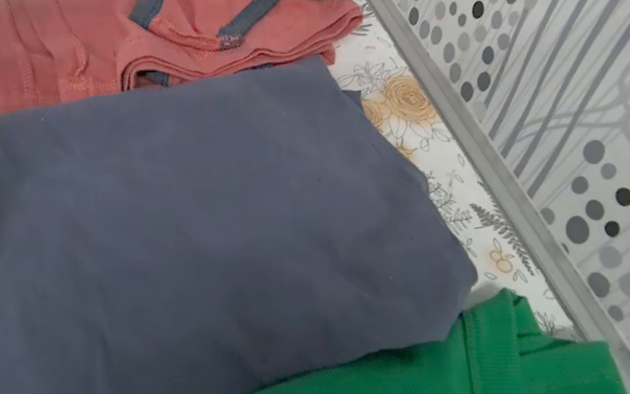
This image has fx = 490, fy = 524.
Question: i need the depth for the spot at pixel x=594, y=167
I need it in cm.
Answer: 35.1 cm

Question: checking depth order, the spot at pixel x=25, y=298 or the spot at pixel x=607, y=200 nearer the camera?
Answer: the spot at pixel x=25, y=298

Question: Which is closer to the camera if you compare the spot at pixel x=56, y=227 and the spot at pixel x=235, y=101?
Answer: the spot at pixel x=56, y=227

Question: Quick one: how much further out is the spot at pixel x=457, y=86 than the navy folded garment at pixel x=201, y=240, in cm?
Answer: 21.8 cm

